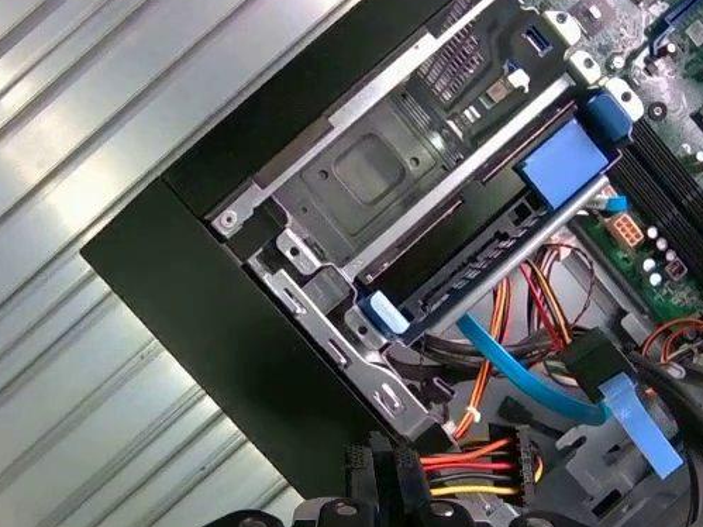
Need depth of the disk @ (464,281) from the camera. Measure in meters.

It's about 0.209 m away.

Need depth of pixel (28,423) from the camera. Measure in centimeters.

Approximately 34.8 cm.

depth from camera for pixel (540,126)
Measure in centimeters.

20.0 cm.

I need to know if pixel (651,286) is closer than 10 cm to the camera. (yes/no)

No

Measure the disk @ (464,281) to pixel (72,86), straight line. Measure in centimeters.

approx 27.8 cm

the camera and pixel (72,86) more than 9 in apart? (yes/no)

Yes

